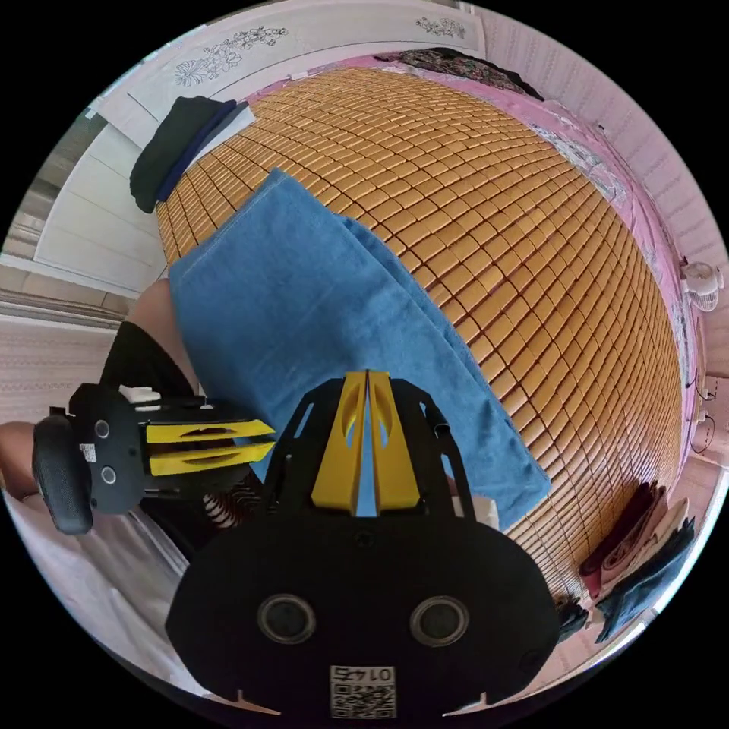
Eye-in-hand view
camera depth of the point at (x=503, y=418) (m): 0.206
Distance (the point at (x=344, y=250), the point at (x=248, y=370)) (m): 0.172
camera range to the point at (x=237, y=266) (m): 0.222
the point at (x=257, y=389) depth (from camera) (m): 0.221
